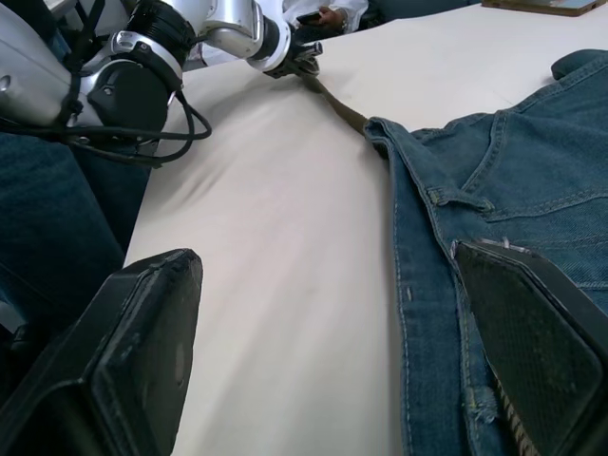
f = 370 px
### Is it pixel <203, 23> or the table at <327, 262> that's farther from the camera?
pixel <203, 23>

### Estimate depth: pixel <240, 240>. I need it in cm. A rough figure will do.
30

### what is distance of pixel <524, 160> to the camera
I need it in cm. A rough figure will do.
30

### how far away is the table at <327, 262> from pixel <524, 160>
I need it in cm. A rough figure will do.
18

